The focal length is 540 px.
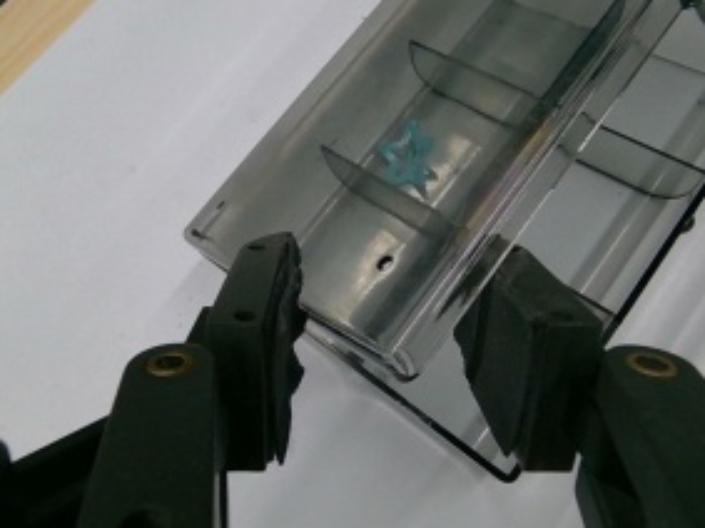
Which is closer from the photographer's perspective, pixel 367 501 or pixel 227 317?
pixel 227 317

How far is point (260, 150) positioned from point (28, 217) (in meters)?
0.14

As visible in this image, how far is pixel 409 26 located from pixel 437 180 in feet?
0.21

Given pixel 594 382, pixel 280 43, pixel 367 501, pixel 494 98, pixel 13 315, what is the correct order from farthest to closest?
pixel 280 43, pixel 13 315, pixel 494 98, pixel 367 501, pixel 594 382

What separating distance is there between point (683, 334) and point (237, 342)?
16.8cm

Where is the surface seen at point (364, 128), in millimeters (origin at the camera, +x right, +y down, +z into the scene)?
(5, -59, 236)

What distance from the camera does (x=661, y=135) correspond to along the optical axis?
21.4 centimetres

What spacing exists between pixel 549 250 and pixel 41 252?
0.23 meters

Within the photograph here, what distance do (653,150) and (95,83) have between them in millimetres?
267

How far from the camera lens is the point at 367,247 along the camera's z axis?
0.716 ft

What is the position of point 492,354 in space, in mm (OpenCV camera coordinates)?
(25, 16, 96)

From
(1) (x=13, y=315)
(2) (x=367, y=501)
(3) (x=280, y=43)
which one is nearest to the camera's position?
(2) (x=367, y=501)

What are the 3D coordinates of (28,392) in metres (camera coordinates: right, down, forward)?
(-0.138, 0.055, 0.224)

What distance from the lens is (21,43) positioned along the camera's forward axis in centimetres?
34.3

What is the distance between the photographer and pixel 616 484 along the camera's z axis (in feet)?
0.23

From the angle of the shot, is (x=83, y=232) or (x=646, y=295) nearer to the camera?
(x=646, y=295)

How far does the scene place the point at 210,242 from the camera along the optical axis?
18.1 cm

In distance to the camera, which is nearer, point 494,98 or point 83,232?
point 494,98

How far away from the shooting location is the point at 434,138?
0.758 ft

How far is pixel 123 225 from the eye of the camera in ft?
0.81

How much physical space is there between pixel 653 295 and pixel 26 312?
259mm

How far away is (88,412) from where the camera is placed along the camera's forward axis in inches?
8.48

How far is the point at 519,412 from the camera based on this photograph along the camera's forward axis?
0.275 ft
